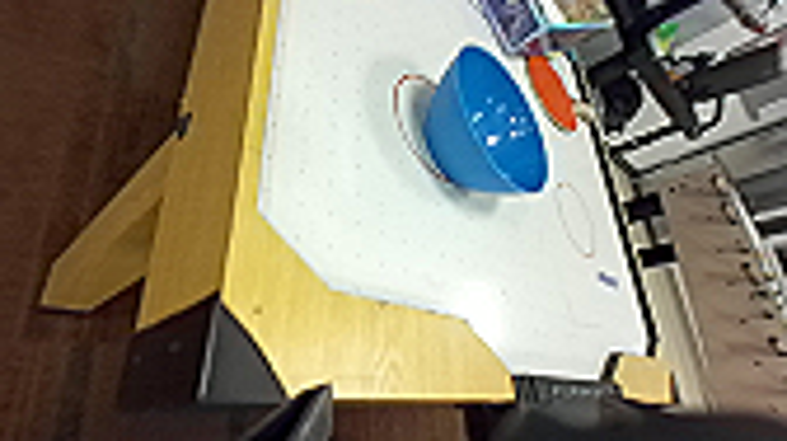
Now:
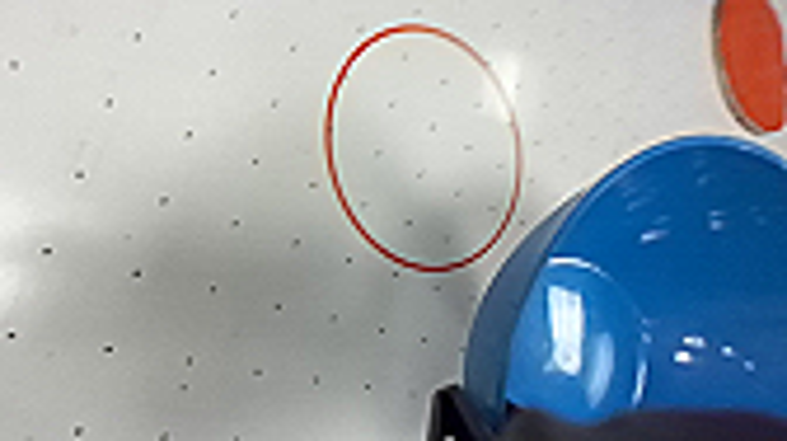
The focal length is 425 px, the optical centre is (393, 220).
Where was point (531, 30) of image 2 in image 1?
hidden
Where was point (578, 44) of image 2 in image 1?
hidden
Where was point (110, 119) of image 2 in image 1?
[334, 105]
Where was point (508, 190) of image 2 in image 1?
hidden
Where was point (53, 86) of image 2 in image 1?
[316, 92]
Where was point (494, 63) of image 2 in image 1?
hidden
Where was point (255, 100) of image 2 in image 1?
[372, 101]
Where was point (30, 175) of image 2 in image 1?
[318, 124]
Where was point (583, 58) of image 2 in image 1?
hidden
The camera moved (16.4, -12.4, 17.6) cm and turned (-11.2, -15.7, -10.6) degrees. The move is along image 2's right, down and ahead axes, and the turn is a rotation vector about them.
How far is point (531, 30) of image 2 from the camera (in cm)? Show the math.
Match in image 1: hidden, so can't triangulate
Depth by eye ≈ 27.2 cm
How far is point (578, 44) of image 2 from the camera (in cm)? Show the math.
Match in image 1: hidden, so can't triangulate
Depth by eye ≈ 30.0 cm
